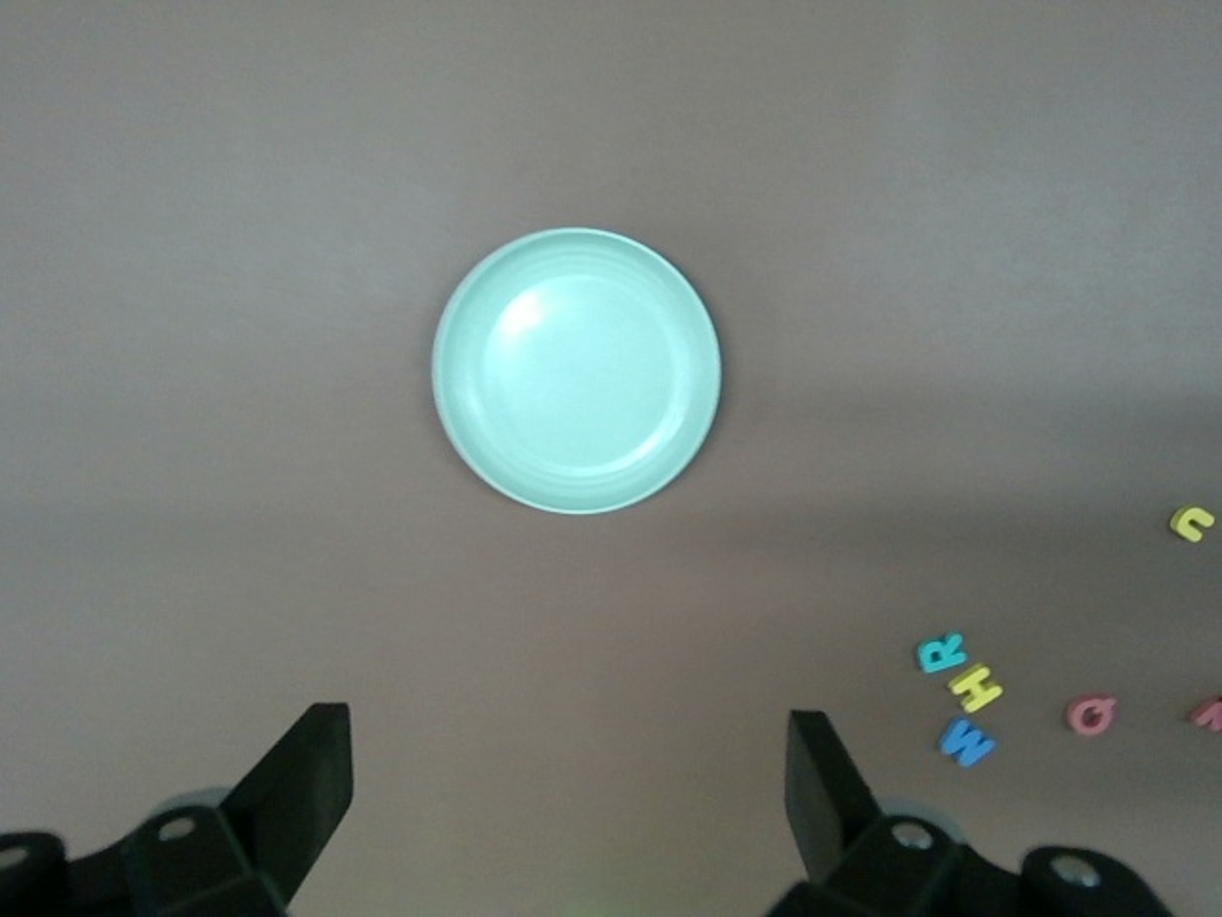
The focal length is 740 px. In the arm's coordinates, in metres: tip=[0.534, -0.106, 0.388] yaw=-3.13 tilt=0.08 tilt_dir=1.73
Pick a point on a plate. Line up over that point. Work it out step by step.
Plate: pixel (575, 348)
Where the gripper would land: (596, 461)
Offset right in the picture ≈ -0.013 m
Offset up in the picture ≈ 0.083 m
Picture right, in the arm's axes = (cos(yaw), sin(yaw)) = (cos(-3.13), sin(-3.13)) = (-1.000, -0.012)
Picture up, in the arm's axes = (-sin(yaw), cos(yaw)) = (0.012, -1.000)
Move = offset right · picture right + offset up · picture up = -0.013 · (-1.000, -0.012) + 0.083 · (0.012, -1.000) = (0.014, -0.083) m
Goal = tip + move = (0.534, -0.106) + (0.014, -0.083) = (0.548, -0.189) m
Distance to move = √(0.014² + (-0.083)²) = 0.084 m
Lined up before the move (within 0.02 m)? 0.084 ≥ 0.02, so no
